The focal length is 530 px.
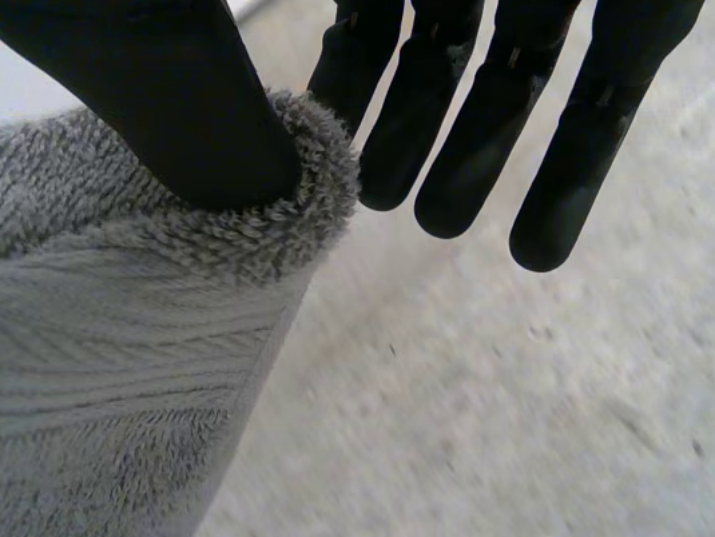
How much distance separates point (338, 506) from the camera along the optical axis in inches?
23.24

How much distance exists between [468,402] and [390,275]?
18.2cm

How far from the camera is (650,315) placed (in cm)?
56.0

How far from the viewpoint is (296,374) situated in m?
0.66

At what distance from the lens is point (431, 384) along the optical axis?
61.1 centimetres

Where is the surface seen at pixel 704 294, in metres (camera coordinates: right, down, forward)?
(0.373, 0.028, 0.548)

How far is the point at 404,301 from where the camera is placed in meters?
0.66

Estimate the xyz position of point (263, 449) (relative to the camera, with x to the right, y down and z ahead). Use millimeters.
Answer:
(-111, 216, 638)

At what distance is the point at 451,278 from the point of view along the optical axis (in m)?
0.65

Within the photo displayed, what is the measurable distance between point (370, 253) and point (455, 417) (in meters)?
0.23

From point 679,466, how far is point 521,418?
0.16 m

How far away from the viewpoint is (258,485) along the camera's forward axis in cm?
62.4

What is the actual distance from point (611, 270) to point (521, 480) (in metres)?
0.25

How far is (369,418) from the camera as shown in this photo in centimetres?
61.7

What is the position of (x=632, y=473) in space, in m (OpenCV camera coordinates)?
(0.277, 0.207, 0.522)

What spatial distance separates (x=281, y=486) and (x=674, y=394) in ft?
1.44

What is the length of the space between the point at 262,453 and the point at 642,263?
0.49 metres

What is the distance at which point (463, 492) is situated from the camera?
0.56 metres
